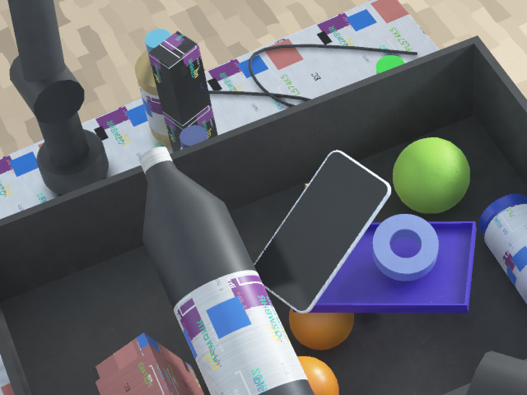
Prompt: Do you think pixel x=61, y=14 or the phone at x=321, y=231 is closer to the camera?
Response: The phone at x=321, y=231

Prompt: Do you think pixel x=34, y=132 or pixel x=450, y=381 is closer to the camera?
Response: Pixel x=450, y=381

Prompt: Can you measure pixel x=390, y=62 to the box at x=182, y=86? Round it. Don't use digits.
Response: Twenty-nine centimetres

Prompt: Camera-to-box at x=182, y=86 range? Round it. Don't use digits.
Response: One hundred fifty centimetres

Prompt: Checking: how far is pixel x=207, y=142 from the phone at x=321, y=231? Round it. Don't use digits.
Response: Eighteen centimetres

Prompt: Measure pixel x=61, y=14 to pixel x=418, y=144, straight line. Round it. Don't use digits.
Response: One hundred sixty-three centimetres

